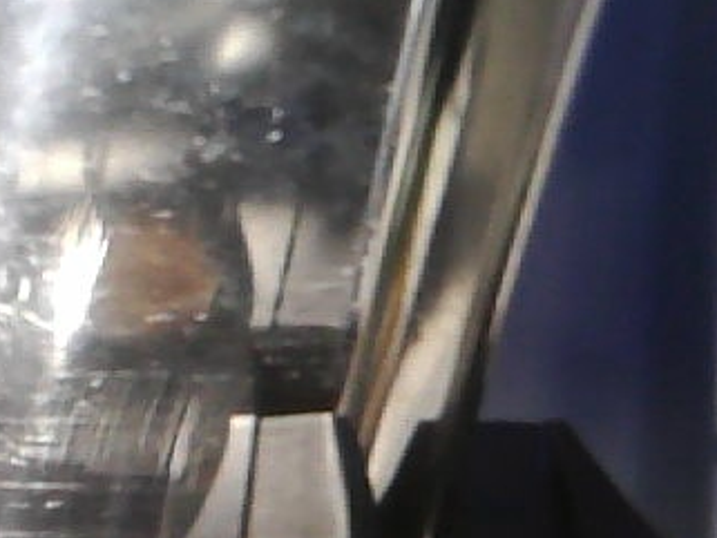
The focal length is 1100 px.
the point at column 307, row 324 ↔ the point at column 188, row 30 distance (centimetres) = 4.0
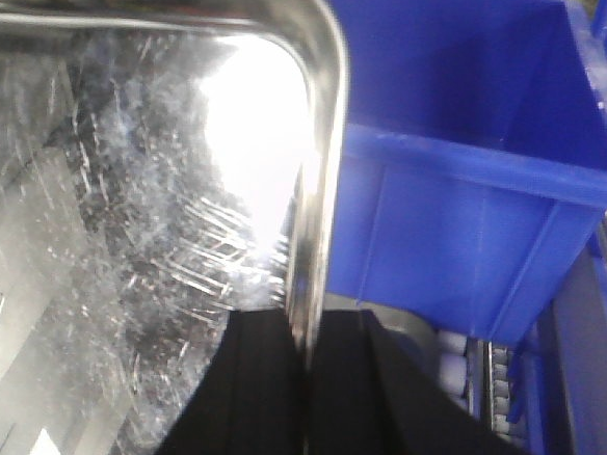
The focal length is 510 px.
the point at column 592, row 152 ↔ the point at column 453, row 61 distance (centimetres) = 22.7
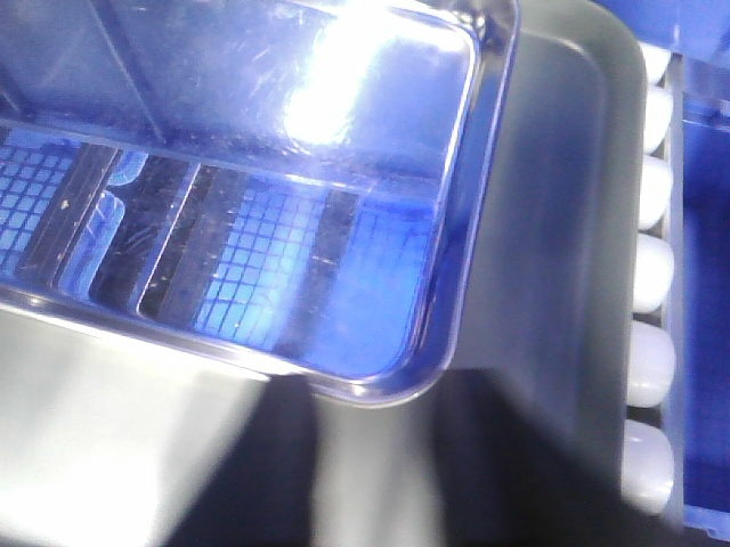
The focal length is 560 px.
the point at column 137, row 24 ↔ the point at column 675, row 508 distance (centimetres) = 28.0
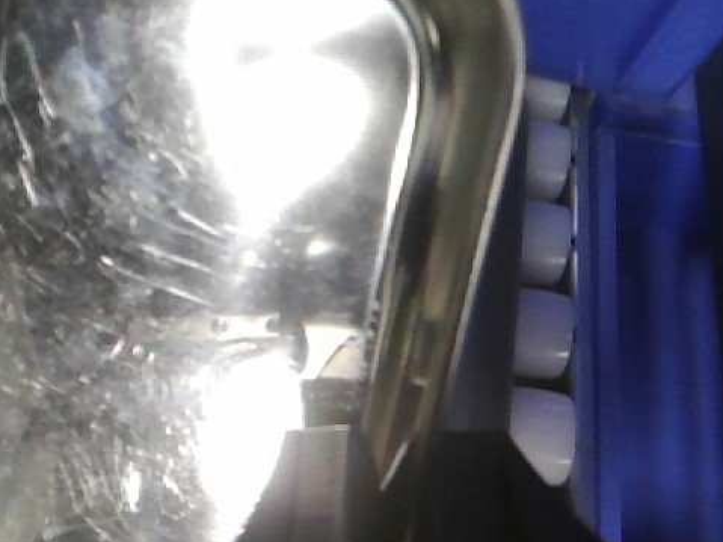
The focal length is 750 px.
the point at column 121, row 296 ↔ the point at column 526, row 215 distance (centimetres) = 15.3
